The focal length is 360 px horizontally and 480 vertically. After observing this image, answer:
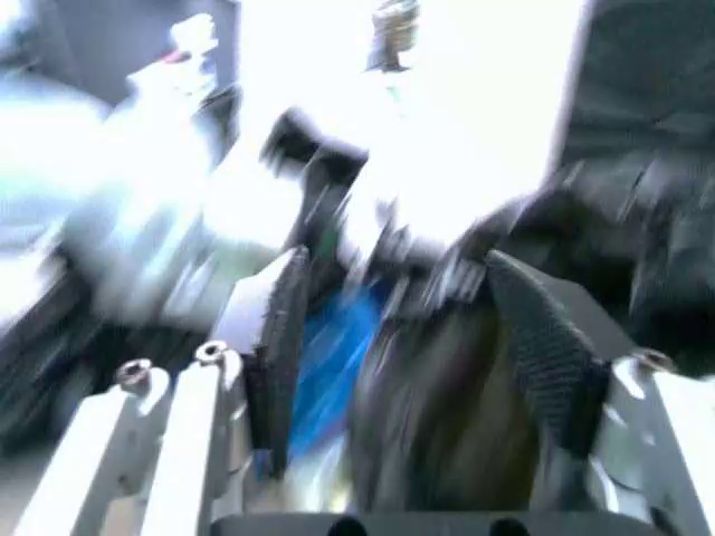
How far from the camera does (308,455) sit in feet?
1.982

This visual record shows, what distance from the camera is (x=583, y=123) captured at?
1.257ft

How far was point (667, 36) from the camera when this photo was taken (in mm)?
336

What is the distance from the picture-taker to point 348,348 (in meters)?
0.674

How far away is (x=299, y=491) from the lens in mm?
588

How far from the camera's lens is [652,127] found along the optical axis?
1.158ft

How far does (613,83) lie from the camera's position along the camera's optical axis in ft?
1.189

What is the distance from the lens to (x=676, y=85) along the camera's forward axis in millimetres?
339

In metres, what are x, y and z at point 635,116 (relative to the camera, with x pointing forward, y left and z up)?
(0.358, -0.281, 0.115)

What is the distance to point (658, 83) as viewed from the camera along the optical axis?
0.345 meters
